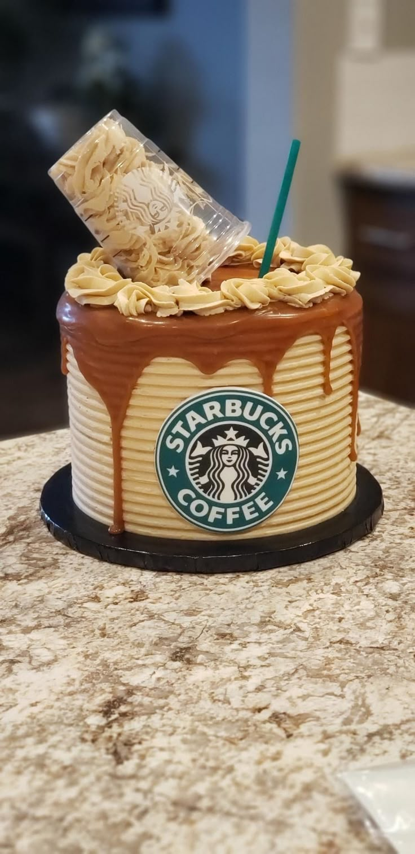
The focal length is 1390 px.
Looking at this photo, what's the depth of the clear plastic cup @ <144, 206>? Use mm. Around 1016 mm
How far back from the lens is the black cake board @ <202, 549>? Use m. Around 1.018 m
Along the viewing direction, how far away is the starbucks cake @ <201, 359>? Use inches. Around 38.8 in
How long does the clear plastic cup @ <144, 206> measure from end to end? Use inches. Around 5.5 in
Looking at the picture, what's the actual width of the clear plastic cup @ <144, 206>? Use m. Around 0.081 m
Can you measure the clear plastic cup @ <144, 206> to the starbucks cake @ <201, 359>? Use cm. Around 12.5 cm
